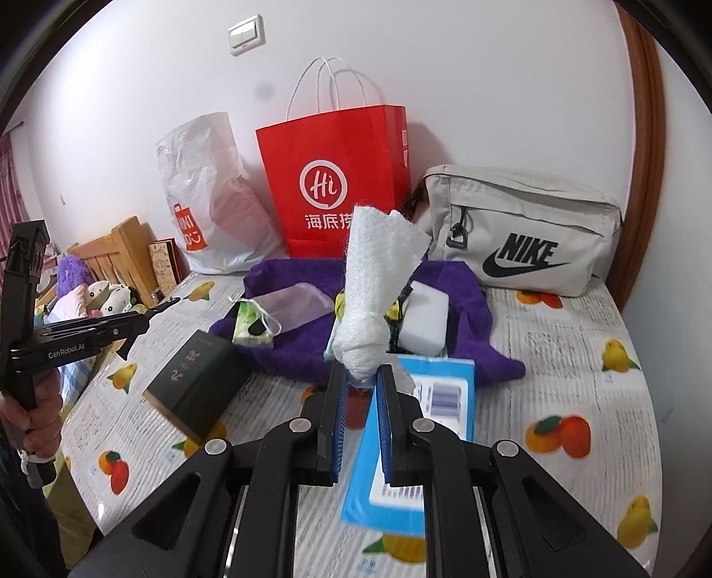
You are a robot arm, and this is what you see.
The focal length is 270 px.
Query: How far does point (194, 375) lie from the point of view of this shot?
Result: 25.2 cm
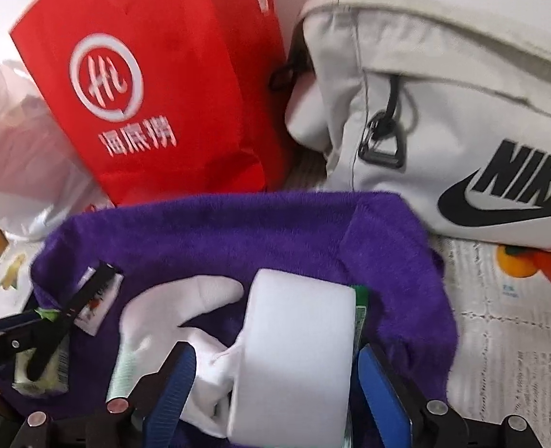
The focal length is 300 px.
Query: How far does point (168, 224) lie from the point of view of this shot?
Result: 25.6 cm
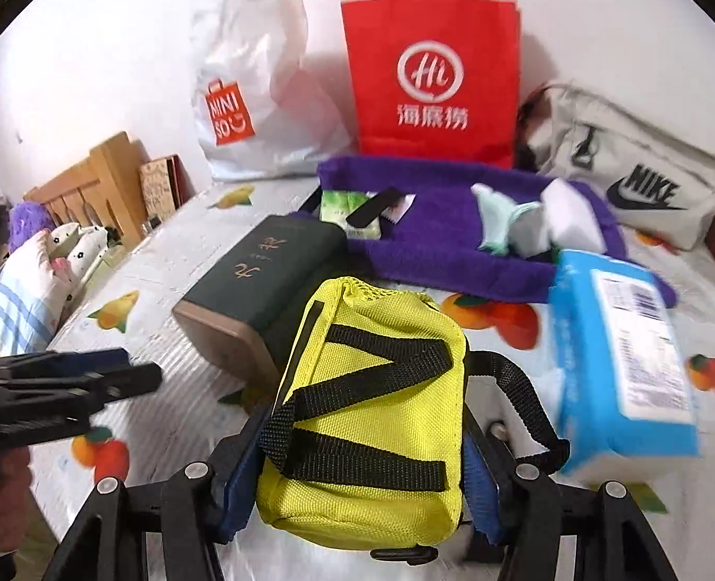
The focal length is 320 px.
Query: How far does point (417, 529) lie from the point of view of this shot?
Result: 7.2 cm
